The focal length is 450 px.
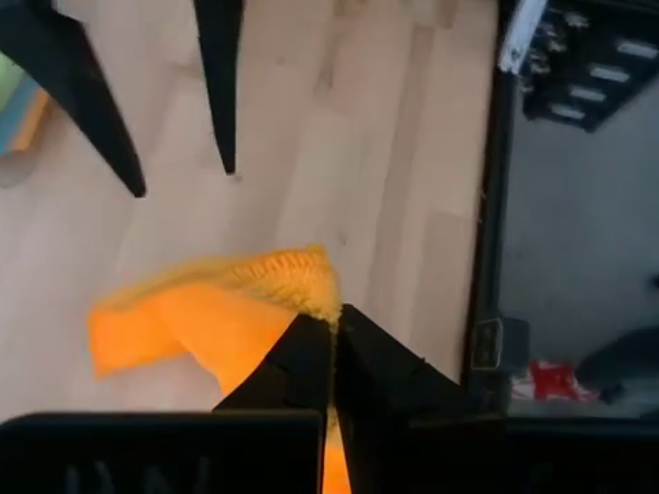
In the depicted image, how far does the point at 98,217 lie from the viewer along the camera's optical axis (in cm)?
41.4

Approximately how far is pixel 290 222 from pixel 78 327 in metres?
0.216

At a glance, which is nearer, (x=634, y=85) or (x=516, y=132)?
(x=516, y=132)

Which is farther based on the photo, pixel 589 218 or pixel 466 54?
pixel 589 218

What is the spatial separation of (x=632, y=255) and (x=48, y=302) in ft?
4.686

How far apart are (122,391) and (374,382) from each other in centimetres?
36.6

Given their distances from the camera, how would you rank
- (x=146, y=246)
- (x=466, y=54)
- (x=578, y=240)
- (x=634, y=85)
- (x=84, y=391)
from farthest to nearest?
(x=578, y=240), (x=634, y=85), (x=466, y=54), (x=146, y=246), (x=84, y=391)

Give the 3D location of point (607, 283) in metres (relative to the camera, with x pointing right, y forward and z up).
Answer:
(0.750, 1.263, -0.099)

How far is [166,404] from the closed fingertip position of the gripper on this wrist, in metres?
0.316

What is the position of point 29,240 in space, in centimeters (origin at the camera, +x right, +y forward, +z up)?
(-28.7, 40.0, 0.6)

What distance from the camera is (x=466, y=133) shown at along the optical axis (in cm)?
48.8

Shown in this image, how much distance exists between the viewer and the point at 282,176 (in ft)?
1.470

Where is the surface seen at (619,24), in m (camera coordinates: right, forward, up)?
(0.335, 0.545, 0.259)

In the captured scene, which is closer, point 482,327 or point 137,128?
point 482,327

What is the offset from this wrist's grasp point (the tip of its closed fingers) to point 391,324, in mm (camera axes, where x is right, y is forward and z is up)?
(55, 303, -51)

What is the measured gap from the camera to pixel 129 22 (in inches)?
19.32

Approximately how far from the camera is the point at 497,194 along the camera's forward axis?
18.32 inches

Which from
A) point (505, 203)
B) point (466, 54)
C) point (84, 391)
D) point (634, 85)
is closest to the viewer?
point (84, 391)

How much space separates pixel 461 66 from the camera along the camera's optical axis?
0.516 m

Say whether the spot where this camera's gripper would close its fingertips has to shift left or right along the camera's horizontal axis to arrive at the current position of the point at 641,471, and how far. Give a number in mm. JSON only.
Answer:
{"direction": "right", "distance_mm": 25}

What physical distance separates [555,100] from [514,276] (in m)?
0.357

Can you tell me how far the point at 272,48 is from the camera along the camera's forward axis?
1.631 ft

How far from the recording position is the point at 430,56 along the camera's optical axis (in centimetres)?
51.5

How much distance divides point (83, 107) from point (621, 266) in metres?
1.438

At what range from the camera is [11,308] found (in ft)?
1.243

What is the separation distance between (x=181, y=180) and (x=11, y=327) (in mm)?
205

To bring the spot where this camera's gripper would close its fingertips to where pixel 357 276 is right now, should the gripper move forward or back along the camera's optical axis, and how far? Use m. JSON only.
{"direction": "forward", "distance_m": 0.313}
